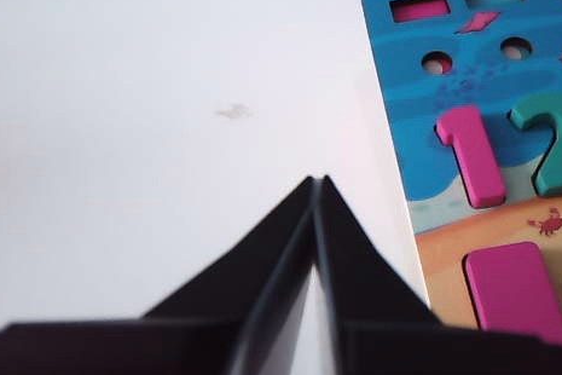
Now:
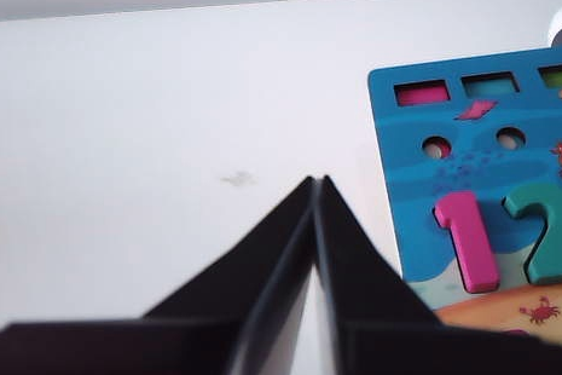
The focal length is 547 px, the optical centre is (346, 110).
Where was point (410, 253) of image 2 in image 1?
[411, 172]
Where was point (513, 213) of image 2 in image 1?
[519, 125]
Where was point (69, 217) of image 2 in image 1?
[63, 158]
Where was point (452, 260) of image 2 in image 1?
[456, 176]
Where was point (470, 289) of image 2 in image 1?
[475, 204]
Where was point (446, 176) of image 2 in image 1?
[448, 91]
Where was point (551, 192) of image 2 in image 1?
[560, 102]
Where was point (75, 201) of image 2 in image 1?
[68, 143]
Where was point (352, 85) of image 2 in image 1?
[349, 11]
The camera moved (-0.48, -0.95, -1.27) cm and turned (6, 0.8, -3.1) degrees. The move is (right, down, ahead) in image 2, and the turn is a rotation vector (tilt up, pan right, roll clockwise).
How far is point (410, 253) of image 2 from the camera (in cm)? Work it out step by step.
Same point in image 1: (411, 172)
Lens distortion: small
Without the rotation = (411, 172) rotated by (-6, -0.8, 3.1) degrees = (399, 234)
Parallax in y = 234 - 253 = -19 px
Pixels from centre = 234 - 110 = 124 px
Depth = (focal length × move down - pixels from centre × move ahead) / parallax = (547 × (-0.95) - 124 × (-1.27)) / (-19) = (-519.65 - (-157.48)) / (-19) = -362.17 / (-19) = 19.1 cm
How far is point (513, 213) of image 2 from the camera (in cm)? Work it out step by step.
Same point in image 1: (519, 125)
Lens distortion: small
Without the rotation = (519, 125) rotated by (-6, -0.8, 3.1) degrees = (510, 192)
Parallax in y = 192 - 213 = -21 px
Pixels from centre = 192 - 110 = 82 px
Depth = (focal length × move down - pixels from centre × move ahead) / parallax = (547 × (-0.95) - 82 × (-1.27)) / (-21) = (-519.65 - (-104.14)) / (-21) = -415.51 / (-21) = 19.8 cm
